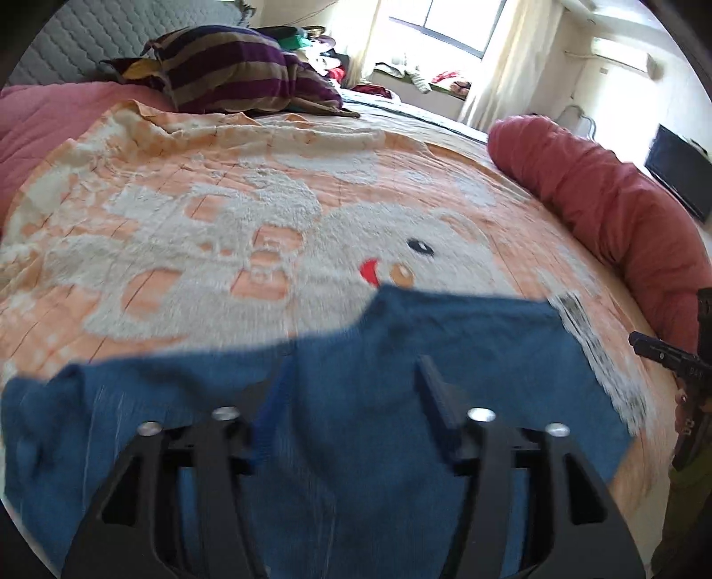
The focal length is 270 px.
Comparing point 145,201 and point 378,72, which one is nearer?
point 145,201

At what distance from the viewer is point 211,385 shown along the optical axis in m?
0.123

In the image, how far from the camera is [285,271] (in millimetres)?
225

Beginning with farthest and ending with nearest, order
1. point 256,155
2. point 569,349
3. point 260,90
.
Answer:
point 260,90
point 256,155
point 569,349

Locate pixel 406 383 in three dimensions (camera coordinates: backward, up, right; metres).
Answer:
(-0.162, -0.055, 0.033)

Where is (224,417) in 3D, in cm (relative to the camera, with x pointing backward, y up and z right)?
(-7.1, -3.8, -3.9)

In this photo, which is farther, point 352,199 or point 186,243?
point 352,199

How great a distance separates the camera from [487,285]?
0.281 m

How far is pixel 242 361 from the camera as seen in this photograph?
14.3 centimetres

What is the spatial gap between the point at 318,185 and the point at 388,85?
255.0 cm

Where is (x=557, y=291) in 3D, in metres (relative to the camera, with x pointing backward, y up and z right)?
(-0.321, 0.004, 0.301)

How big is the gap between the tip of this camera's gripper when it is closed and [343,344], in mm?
37

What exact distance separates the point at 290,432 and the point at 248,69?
662 mm

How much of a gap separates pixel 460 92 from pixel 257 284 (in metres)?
3.037

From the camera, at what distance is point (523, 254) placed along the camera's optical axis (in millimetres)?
367

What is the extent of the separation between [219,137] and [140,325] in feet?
1.180

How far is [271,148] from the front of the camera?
38.8 centimetres

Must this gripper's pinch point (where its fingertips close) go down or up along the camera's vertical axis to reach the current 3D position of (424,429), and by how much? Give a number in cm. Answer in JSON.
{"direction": "down", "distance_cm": 4.5}

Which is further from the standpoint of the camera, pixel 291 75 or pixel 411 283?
pixel 291 75

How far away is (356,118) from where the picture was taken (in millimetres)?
719

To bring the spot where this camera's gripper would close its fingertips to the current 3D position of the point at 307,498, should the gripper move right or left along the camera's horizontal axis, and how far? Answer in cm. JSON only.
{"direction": "left", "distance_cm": 2.2}

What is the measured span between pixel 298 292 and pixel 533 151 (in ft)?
2.582

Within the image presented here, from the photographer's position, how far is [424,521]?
10.4 cm

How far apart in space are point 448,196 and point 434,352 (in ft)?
1.129

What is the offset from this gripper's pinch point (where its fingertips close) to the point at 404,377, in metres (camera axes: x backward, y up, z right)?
(-0.033, -0.018, 0.032)

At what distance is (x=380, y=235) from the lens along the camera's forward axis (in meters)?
0.292

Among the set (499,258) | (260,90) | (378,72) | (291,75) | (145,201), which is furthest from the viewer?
(378,72)
